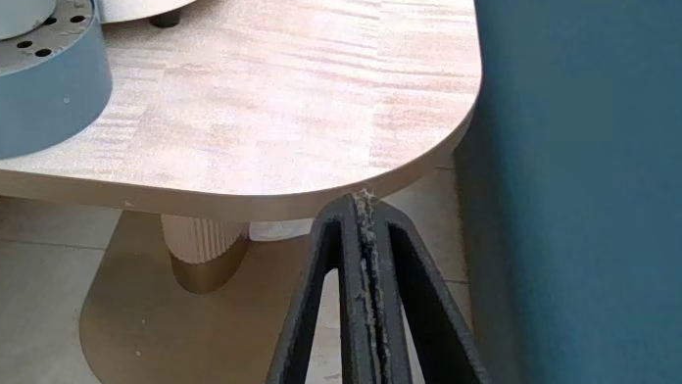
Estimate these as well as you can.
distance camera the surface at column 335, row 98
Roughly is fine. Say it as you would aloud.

three hundred eighty-eight millimetres

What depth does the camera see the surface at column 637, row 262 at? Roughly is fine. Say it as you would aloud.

seven hundred twenty-five millimetres

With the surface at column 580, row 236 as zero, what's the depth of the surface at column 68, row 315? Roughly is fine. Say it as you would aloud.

three hundred forty-four millimetres

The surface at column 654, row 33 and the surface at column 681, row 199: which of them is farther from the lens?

the surface at column 654, row 33

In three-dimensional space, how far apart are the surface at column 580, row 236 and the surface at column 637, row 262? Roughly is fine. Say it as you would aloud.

sixty-six millimetres

